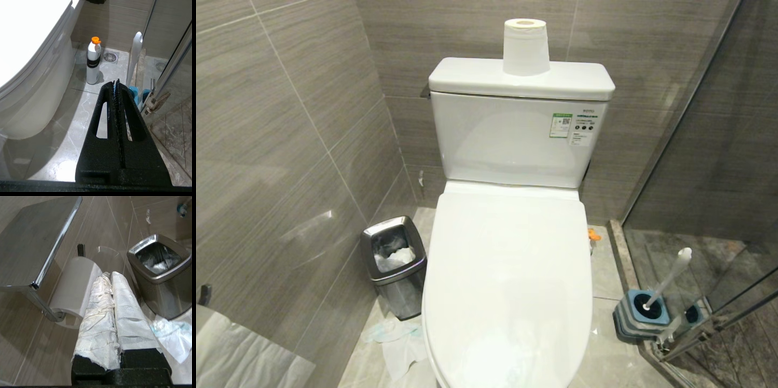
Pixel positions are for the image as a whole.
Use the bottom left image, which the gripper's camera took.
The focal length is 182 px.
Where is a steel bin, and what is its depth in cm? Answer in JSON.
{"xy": [161, 279], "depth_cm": 64.7}
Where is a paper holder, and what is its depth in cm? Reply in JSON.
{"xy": [25, 248], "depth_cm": 20.4}
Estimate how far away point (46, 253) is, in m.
0.19
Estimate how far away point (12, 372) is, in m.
0.25
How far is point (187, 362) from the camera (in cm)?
68.7
